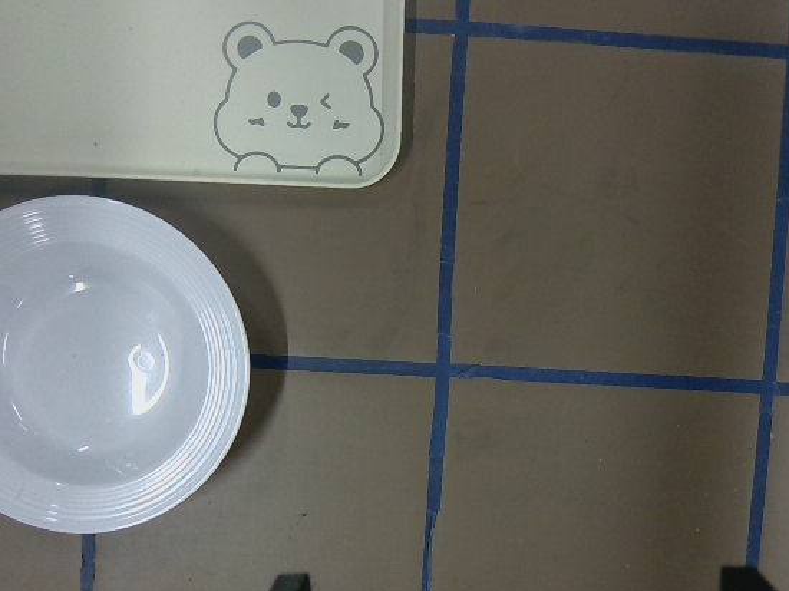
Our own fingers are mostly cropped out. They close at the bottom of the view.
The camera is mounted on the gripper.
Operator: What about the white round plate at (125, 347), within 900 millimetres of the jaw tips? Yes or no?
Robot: yes
